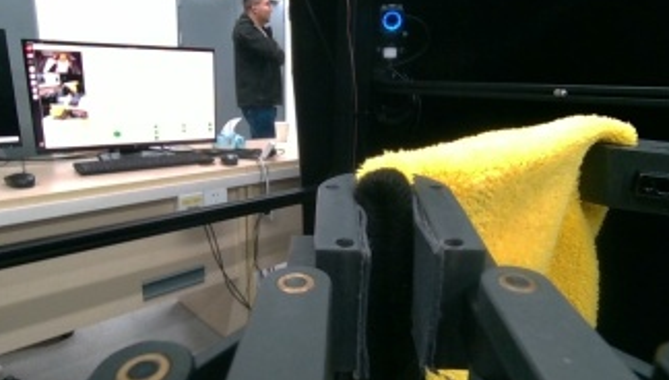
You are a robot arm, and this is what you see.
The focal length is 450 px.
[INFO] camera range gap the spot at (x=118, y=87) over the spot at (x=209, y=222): 41 cm
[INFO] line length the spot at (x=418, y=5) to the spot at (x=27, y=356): 187 cm
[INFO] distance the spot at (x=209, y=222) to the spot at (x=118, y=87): 74 cm
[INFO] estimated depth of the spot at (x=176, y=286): 150 cm
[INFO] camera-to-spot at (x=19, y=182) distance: 121 cm
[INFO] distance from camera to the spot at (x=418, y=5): 131 cm
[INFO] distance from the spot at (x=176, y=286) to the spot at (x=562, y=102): 127 cm
